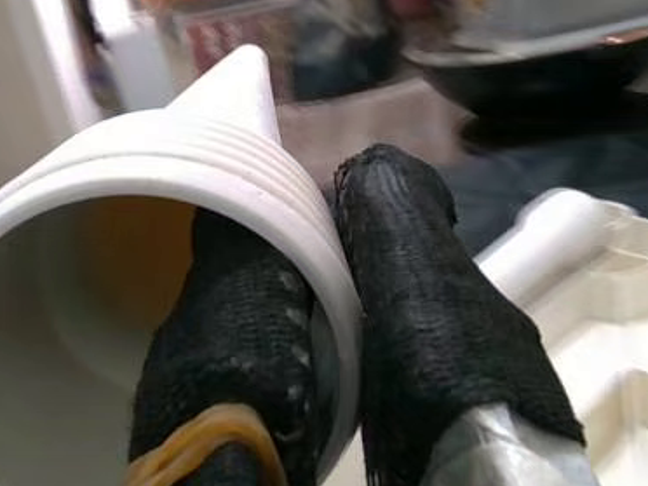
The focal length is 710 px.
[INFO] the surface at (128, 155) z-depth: 0.068 meters.
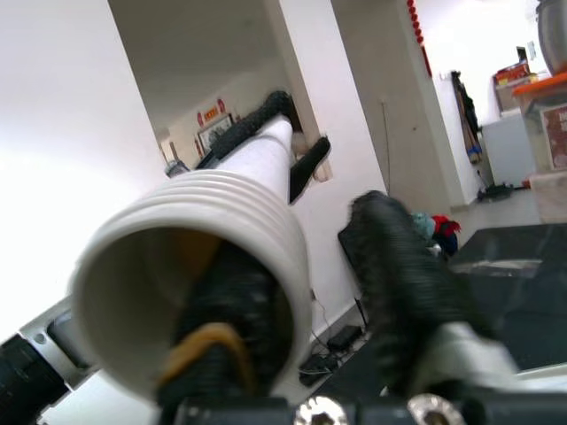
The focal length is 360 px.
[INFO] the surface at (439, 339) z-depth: 0.074 meters.
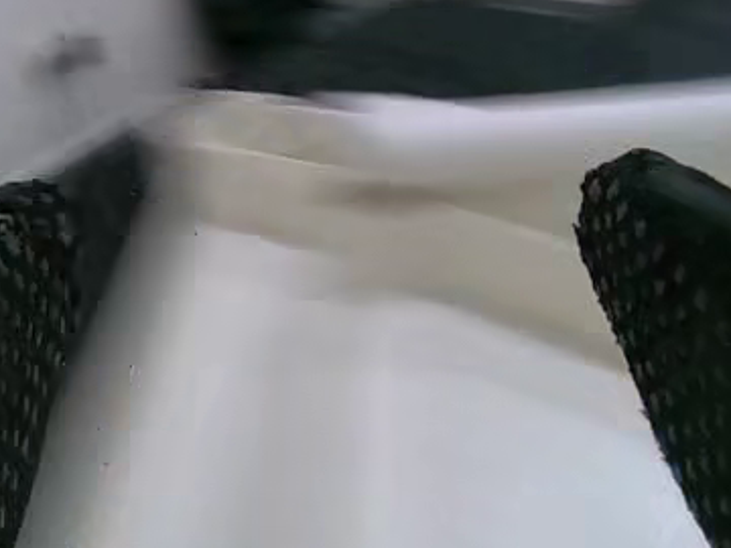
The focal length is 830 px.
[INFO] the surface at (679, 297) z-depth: 0.083 meters.
